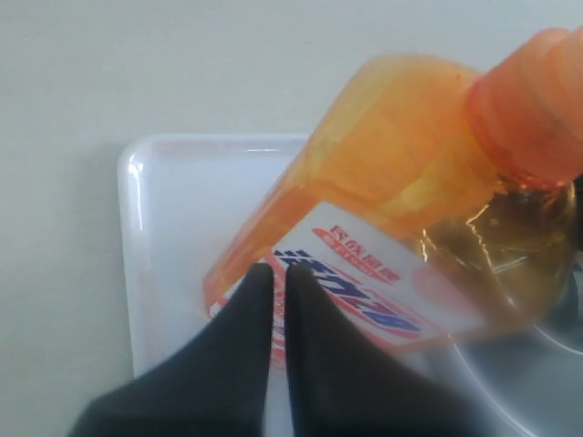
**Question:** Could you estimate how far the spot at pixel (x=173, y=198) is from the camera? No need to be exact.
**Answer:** 0.33 metres.

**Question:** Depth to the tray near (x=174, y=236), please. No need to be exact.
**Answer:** 0.32 metres.

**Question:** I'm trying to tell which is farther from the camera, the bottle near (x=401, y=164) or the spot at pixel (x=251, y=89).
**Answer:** The spot at pixel (x=251, y=89).

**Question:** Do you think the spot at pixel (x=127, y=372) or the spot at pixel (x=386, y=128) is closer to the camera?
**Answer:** The spot at pixel (x=386, y=128).

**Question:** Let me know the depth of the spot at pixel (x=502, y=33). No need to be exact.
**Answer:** 0.58 metres.

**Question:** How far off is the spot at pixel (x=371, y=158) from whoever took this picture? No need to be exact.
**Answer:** 0.14 metres.

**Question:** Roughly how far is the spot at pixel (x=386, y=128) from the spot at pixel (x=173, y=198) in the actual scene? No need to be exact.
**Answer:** 0.23 metres.

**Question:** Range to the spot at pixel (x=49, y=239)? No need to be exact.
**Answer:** 0.29 metres.

